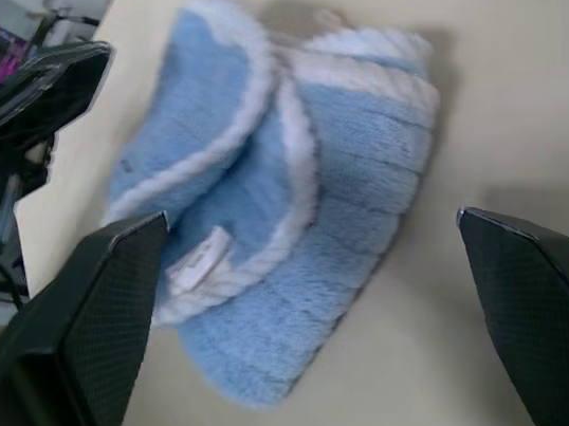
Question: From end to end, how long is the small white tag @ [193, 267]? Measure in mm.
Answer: 27 millimeters

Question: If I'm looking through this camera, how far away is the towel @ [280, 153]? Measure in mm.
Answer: 127 millimeters

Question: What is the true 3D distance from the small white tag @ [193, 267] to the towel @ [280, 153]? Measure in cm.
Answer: 4.7 centimeters

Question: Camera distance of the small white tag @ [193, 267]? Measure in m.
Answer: 0.135 meters

